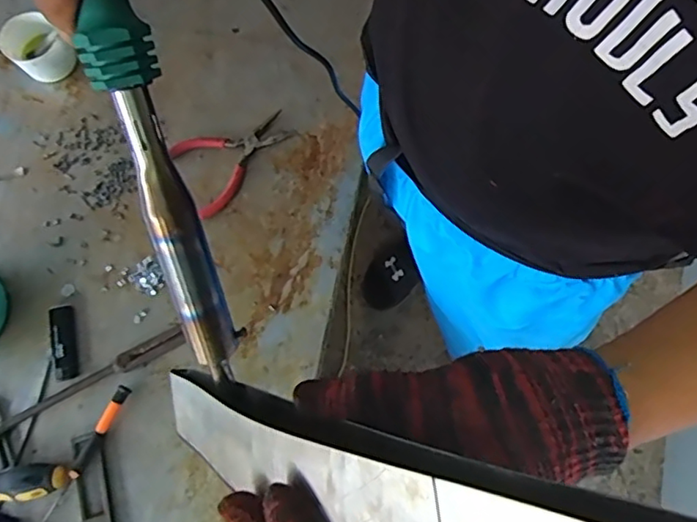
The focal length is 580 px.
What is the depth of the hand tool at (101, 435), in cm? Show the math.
Edge pixels: (127, 386), (71, 478)
Actual size parallel to the image plane ≈ 11.1 cm
Size in pixels = √((127 − 71)² + (478 − 386)²) = 108 px
Distance = focal length × actual size / size in pixels = 580 × 11.1 / 108 = 59.6 cm
